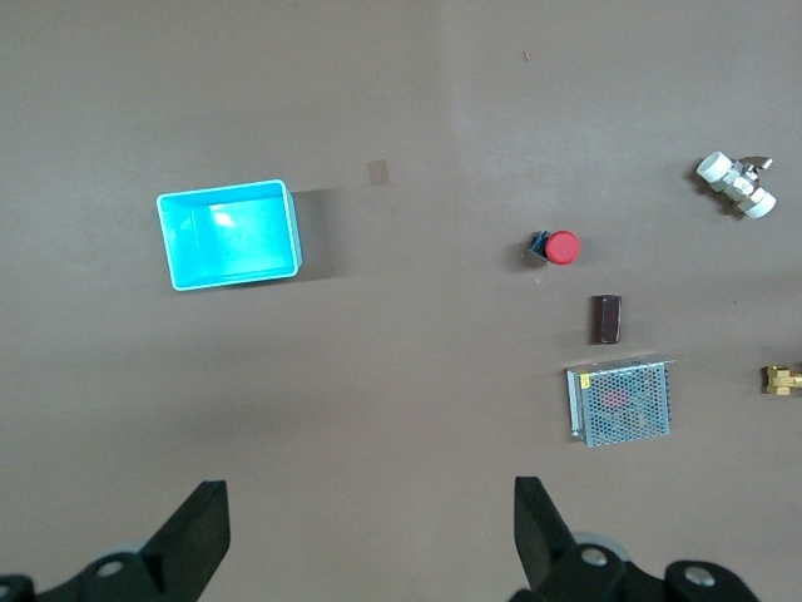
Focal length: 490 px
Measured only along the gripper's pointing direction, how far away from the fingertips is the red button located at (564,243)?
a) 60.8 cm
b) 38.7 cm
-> b) 38.7 cm
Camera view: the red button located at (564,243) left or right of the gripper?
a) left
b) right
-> b) right
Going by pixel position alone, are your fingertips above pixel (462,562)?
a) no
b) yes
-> b) yes
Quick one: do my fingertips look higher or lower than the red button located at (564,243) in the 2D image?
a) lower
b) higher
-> a) lower
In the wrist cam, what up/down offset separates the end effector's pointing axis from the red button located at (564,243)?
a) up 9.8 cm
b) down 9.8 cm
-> a) up 9.8 cm
